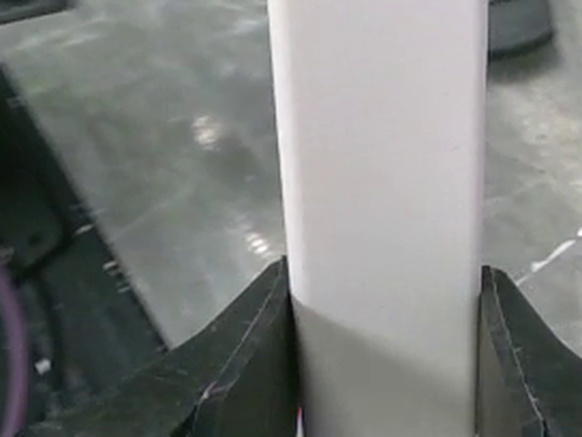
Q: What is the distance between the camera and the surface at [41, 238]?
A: It's 0.47 m away.
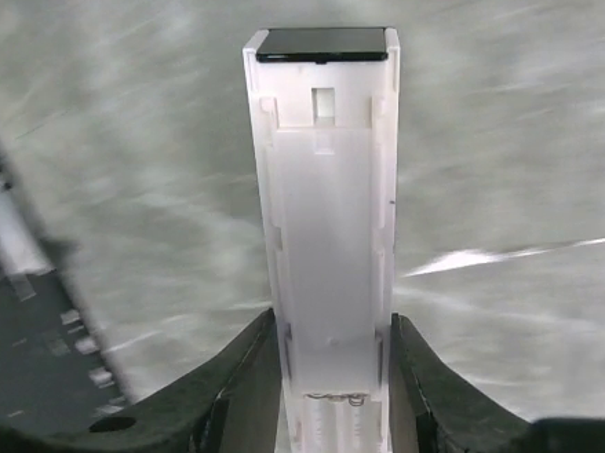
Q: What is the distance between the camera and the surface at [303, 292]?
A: It's 0.13 m away.
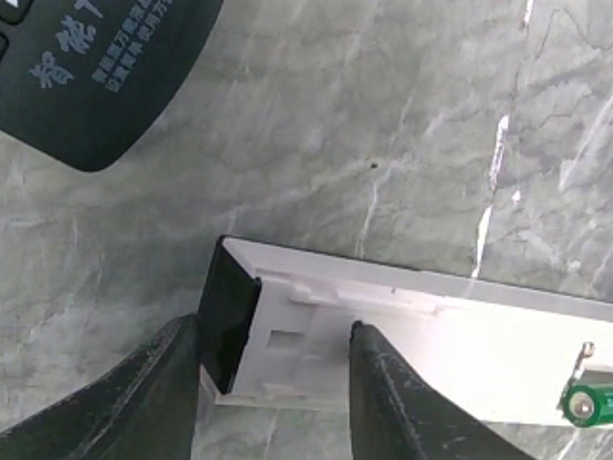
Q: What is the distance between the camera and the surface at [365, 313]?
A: It's 0.15 m away.
